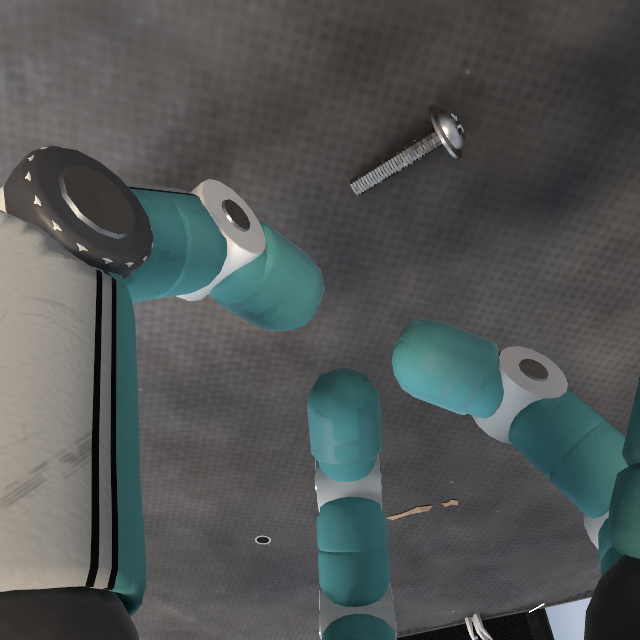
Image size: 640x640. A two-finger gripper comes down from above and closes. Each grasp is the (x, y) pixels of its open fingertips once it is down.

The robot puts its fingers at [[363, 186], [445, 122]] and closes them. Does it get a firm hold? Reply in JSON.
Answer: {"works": false, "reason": "too_narrow"}

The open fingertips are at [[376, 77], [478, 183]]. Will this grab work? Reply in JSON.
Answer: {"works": true}

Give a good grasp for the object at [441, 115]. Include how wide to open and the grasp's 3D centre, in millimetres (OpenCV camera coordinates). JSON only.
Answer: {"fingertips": [[312, 232], [512, 63]], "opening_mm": 75, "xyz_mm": [25, -49, 172]}

